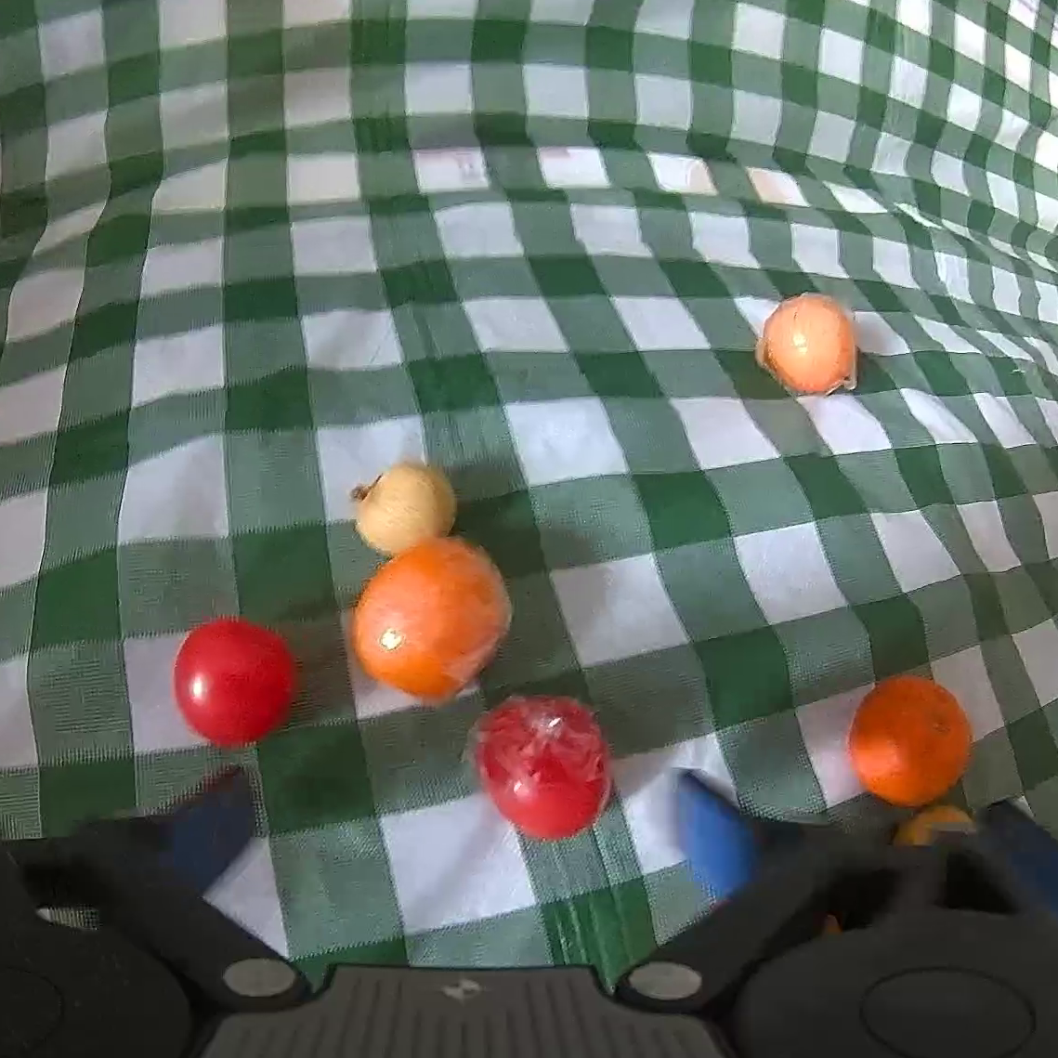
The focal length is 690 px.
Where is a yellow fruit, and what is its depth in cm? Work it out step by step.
Location: (405, 507)
Endpoints: (356, 524), (450, 488)
Size in pixels = sqrt((450 - 356)**2 + (524 - 488)**2) = 101 px
True size ~ 2.6 cm
Depth = focal length * true size / size in pixels = 690 * 2.6 / 101 = 17.8 cm
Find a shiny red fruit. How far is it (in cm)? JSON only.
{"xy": [235, 671], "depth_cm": 15.0}
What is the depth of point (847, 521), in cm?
20.5
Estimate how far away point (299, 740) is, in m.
0.162
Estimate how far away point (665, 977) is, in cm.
6.0
